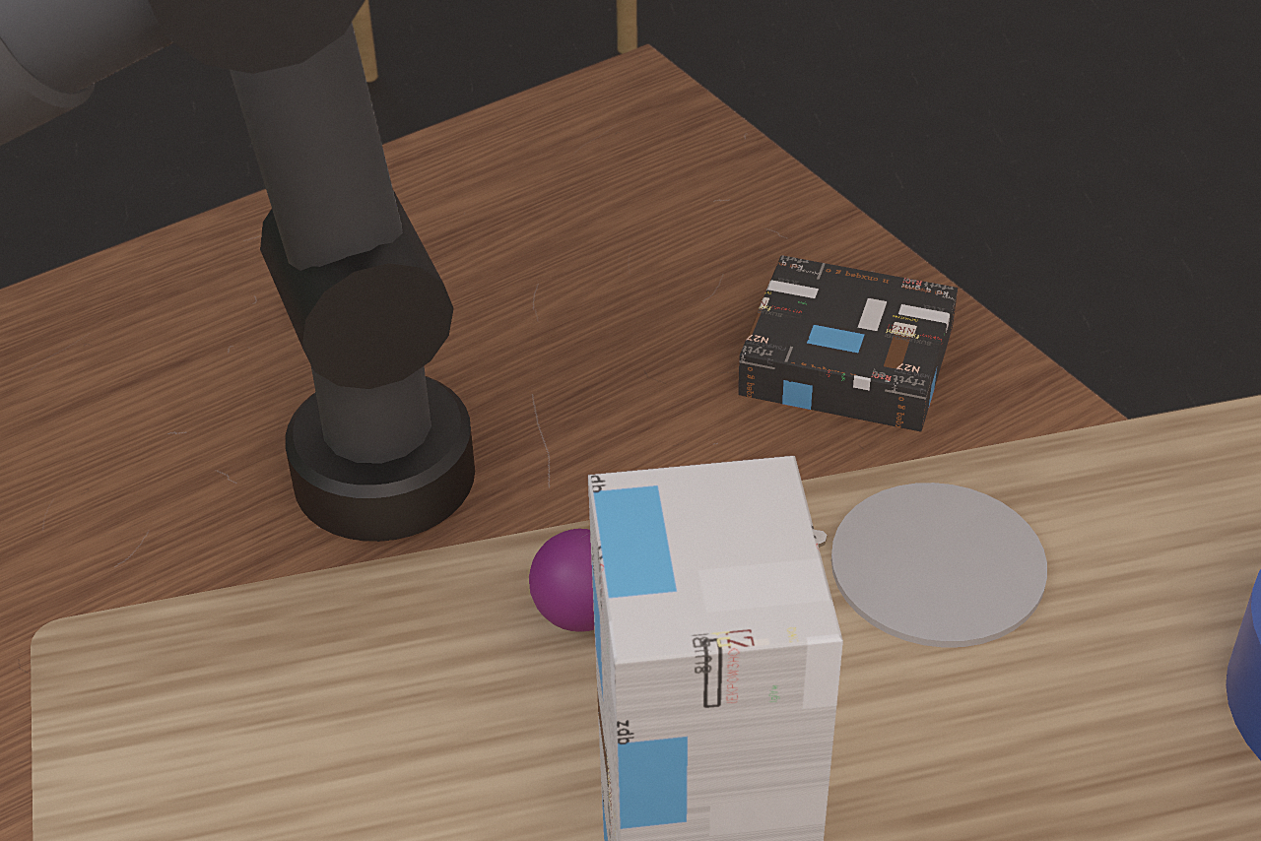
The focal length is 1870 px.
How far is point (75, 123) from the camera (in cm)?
262.2
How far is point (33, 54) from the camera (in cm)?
52.6
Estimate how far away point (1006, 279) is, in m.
2.342
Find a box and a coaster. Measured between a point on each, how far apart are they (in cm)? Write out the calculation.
Box: pixel (712, 654), depth: about 52.5 cm
Coaster: pixel (939, 564), depth: about 80.3 cm
Gap in the image plane: about 11.0 cm
Depth gap = 80.3 - 52.5 = 27.8 cm
Straight-line distance = sqrt(gap in the image plane^2 + depth gap^2) = sqrt(11.0^2 + 27.8^2) = 29.9 cm
